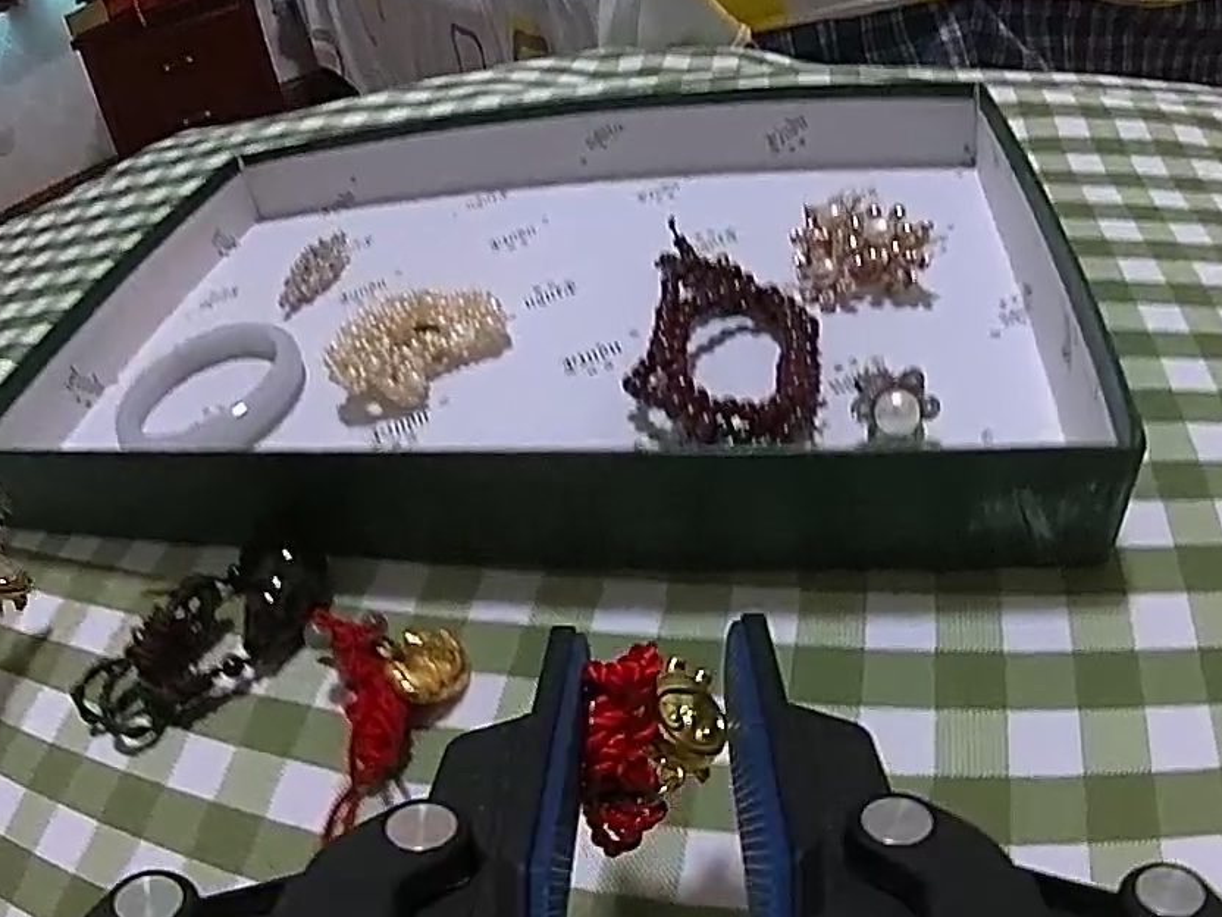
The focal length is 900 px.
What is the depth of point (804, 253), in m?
0.280
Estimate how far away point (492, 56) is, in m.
0.811
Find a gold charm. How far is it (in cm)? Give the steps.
Position in the image: (693, 726)
Endpoints: (688, 782), (693, 667)
Size in pixels = √((693 - 688)² + (782 - 667)²) = 115 px
True size ≈ 1.5 cm
Depth = focal length · true size / size in pixels = 900 · 1.5 / 115 = 11.7 cm
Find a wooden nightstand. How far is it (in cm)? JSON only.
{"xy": [179, 63], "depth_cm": 180.7}
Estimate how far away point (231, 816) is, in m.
0.161
